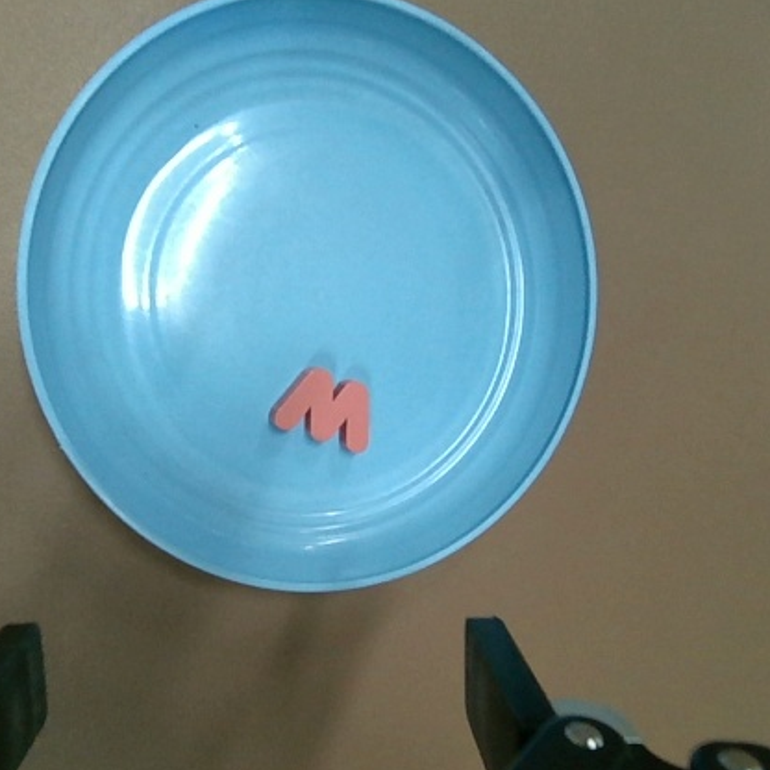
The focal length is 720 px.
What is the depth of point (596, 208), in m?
0.291
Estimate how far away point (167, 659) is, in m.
0.251
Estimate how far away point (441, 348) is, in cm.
26.9
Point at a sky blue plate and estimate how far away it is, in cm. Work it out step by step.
Pixel: (78, 293)
Edges: (17, 287), (596, 287)
Size in the image = 596 - 17 = 579 px
Actual size ≈ 19.7 cm
Distance = focal length × actual size / size in the image = 720 × 19.7 / 579 = 24.5 cm
